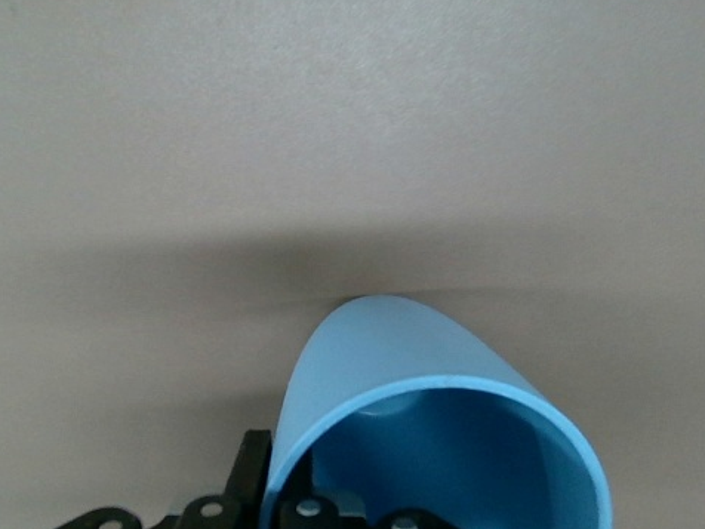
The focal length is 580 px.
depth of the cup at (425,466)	20.5 centimetres.
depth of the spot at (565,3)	19.4 centimetres.
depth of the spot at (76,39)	19.1 centimetres.
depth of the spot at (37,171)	20.2 centimetres.
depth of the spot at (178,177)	20.4 centimetres.
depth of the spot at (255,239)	21.1 centimetres.
